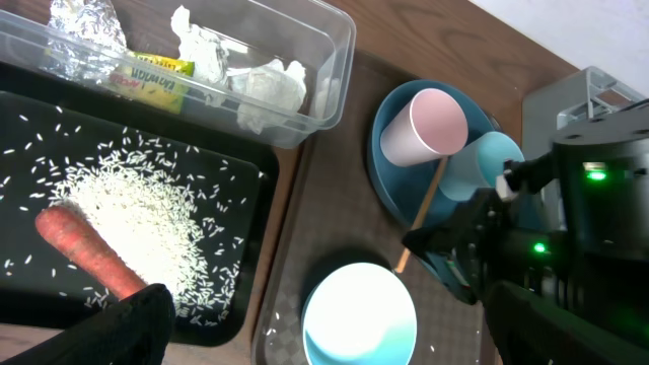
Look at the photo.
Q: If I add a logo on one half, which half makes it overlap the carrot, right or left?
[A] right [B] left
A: [B]
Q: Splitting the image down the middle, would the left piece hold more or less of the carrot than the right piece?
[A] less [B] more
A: [B]
